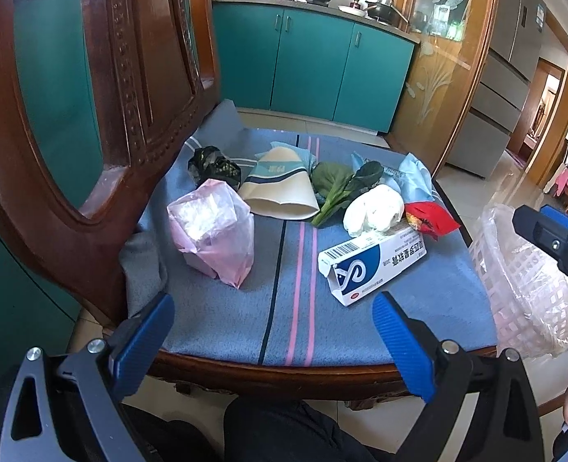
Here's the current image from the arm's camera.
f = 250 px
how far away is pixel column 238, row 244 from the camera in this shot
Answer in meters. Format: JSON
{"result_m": 0.201}
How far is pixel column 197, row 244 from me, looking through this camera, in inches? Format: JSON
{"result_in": 7.4}
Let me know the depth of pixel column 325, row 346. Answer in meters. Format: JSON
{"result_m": 0.183}
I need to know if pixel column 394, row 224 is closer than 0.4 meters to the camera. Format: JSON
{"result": true}
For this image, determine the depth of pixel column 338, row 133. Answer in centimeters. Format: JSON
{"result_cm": 152.7}
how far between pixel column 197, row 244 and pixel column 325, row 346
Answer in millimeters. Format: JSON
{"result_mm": 128}
